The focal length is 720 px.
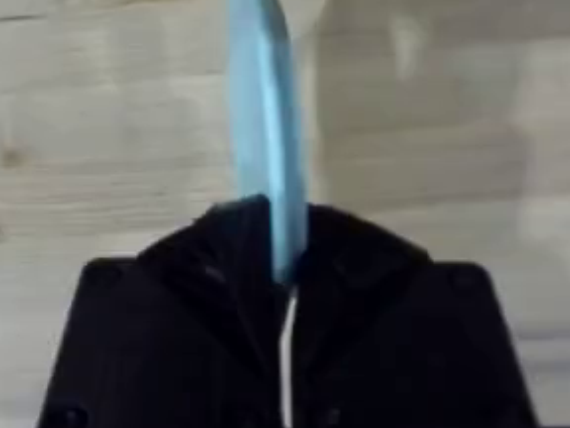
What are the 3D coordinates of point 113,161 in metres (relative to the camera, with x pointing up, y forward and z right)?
(0.032, 0.440, -0.105)

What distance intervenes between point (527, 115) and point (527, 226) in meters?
0.07

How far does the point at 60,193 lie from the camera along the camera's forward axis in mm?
446

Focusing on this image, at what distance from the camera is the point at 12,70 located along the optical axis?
434 mm

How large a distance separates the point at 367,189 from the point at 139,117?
0.472ft

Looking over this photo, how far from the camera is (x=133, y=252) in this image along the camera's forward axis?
0.45 metres

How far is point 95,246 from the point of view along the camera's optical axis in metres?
0.45

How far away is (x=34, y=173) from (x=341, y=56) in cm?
20.1

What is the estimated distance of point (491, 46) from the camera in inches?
16.32

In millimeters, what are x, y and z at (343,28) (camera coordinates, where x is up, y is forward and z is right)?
(109, 418, 34)

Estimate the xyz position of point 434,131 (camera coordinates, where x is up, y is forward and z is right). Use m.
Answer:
(0.049, 0.425, 0.088)

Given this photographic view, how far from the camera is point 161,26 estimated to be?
0.42m

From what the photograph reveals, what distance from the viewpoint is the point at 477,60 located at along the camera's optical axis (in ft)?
1.37

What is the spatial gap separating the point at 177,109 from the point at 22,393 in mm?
209

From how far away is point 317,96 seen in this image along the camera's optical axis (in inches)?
16.76

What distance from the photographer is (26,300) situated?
0.46m

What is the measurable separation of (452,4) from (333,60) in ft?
0.25

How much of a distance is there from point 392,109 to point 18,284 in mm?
256
